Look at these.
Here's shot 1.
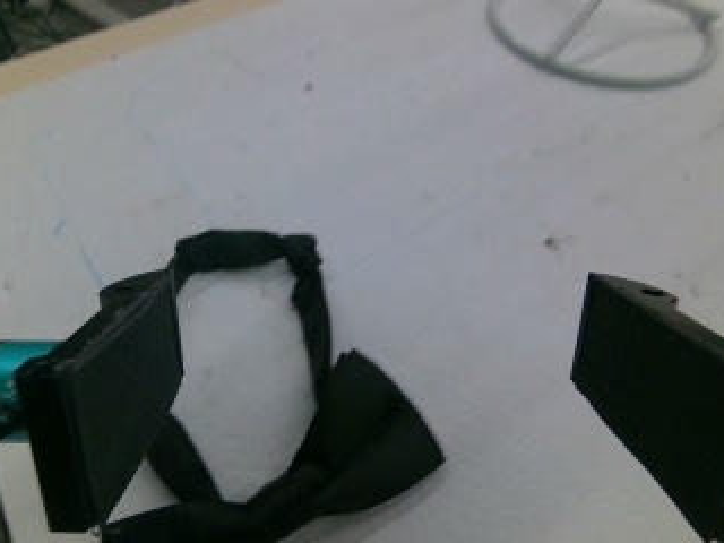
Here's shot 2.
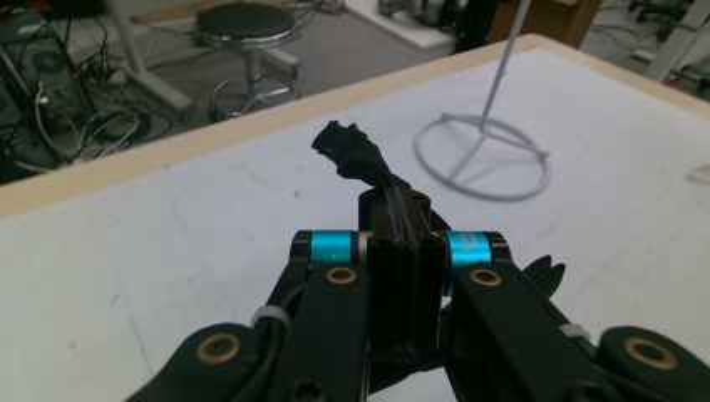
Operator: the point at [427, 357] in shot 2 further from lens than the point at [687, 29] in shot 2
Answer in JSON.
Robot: {"answer": false}
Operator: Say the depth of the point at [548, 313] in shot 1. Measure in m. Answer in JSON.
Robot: {"answer_m": 0.201}
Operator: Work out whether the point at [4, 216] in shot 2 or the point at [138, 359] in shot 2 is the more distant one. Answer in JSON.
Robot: {"answer": "point at [4, 216] in shot 2"}
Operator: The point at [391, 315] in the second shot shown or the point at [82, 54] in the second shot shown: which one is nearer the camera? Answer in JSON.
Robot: {"answer": "point at [391, 315] in the second shot shown"}
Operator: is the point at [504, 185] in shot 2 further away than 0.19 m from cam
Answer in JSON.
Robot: {"answer": true}
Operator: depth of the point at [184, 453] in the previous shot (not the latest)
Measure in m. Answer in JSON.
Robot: {"answer_m": 0.159}
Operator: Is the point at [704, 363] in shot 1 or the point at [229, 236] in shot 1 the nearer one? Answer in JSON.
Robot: {"answer": "point at [704, 363] in shot 1"}
